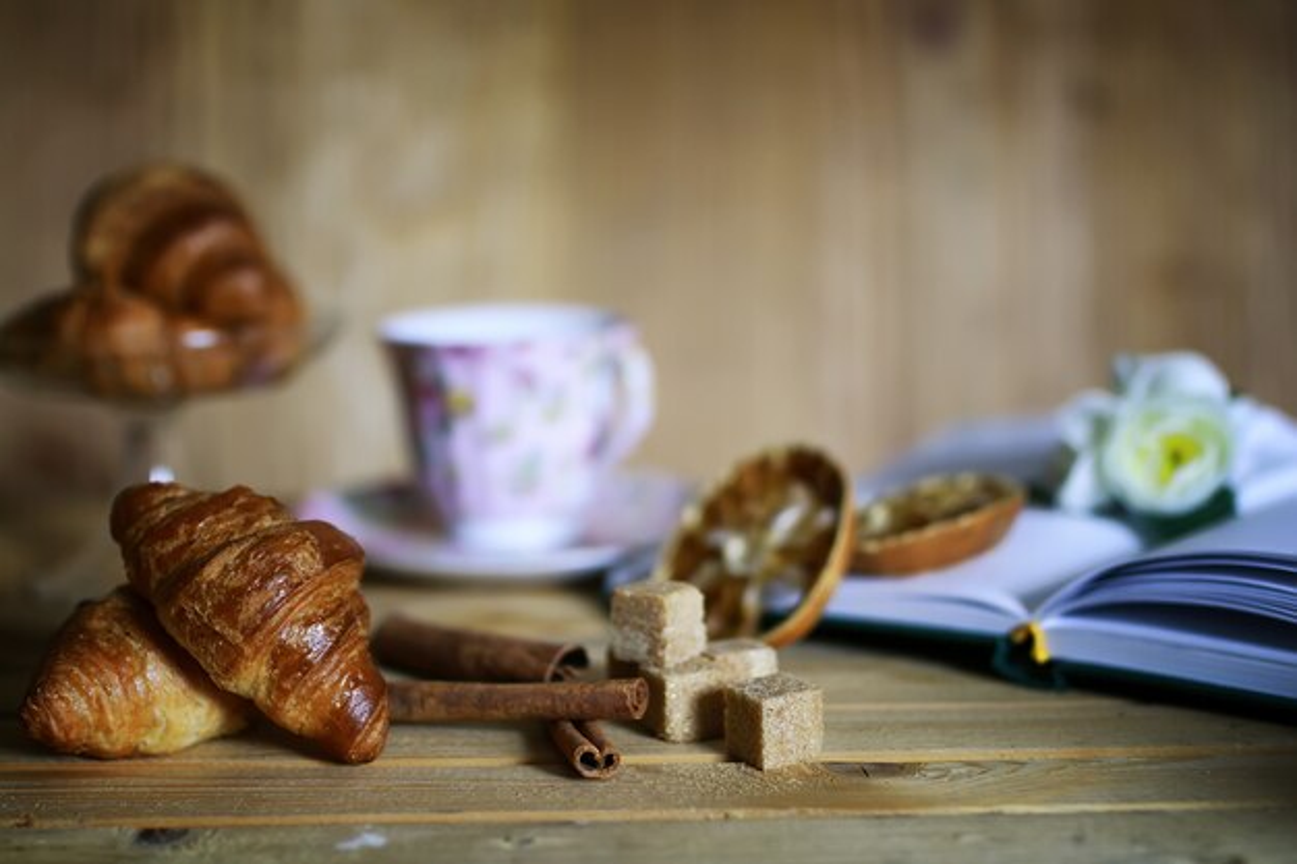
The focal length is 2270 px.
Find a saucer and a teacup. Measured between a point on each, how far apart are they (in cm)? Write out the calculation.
Saucer: at (440, 558), depth ≈ 73.4 cm
Teacup: at (519, 415), depth ≈ 74.9 cm
Offset in the image plane ≈ 5.2 cm
Depth offset = 74.9 - 73.4 = 1.5 cm
Straight-line distance = √(offset in the image plane² + depth offset²) = √(5.2² + 1.5²) = 5.4 cm
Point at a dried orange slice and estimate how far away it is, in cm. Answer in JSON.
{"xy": [767, 543], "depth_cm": 67.9}
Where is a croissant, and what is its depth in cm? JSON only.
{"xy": [262, 606], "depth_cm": 56.0}
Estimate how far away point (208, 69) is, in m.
0.94
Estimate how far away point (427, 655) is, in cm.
63.8
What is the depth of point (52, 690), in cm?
56.0
